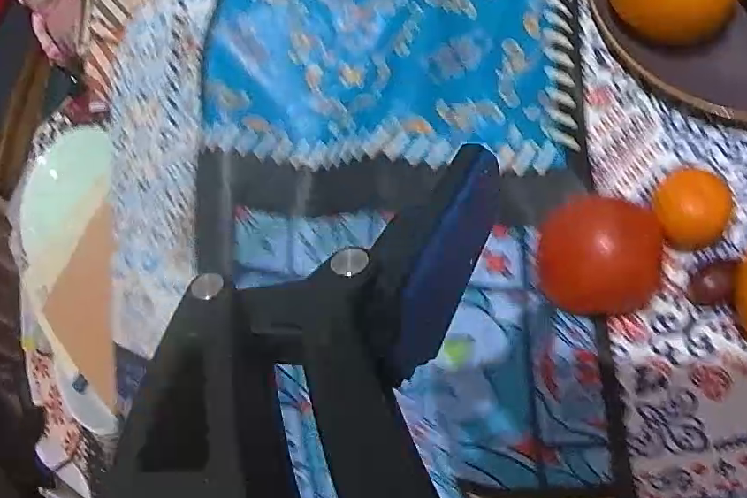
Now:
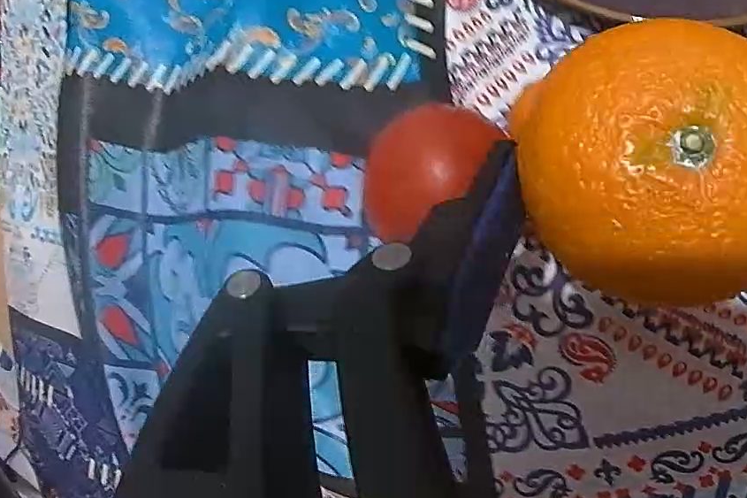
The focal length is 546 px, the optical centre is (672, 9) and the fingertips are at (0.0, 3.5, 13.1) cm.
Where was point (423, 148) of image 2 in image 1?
[593, 229]
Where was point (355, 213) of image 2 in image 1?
[516, 276]
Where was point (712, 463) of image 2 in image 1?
out of view
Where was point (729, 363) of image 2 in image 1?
out of view
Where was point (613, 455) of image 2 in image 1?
[728, 455]
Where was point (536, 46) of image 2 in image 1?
[661, 137]
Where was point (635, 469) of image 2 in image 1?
[745, 465]
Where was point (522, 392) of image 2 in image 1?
[658, 410]
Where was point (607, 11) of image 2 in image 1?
[720, 107]
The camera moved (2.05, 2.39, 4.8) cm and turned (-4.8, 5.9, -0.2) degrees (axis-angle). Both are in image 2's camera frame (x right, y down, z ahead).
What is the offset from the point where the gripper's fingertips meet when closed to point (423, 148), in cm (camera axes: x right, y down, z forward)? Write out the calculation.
In image 1: (593, 229)
Lens distortion: too large to triangulate
Estimated depth ≈ 13.3 cm
Right of the camera ≈ -6.7 cm
Down from the camera ≈ 3.8 cm
From the fingertips = (right, down, depth) − fingertips = (-6.7, 3.8, 13.3) − (0.0, 3.5, 13.1) = (-6.7, 0.3, 0.2) cm
Would closing now pinch that exact spot? no
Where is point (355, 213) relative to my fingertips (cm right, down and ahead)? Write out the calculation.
In image 1: (516, 276)
Lens distortion: too large to triangulate
Estimated depth ≈ 14.6 cm
Right of the camera ≈ -10.2 cm
Down from the camera ≈ 6.6 cm
From the fingertips = (right, down, depth) − fingertips = (-10.2, 6.6, 14.6) − (0.0, 3.5, 13.1) = (-10.2, 3.1, 1.5) cm
Would closing now pinch that exact spot? no
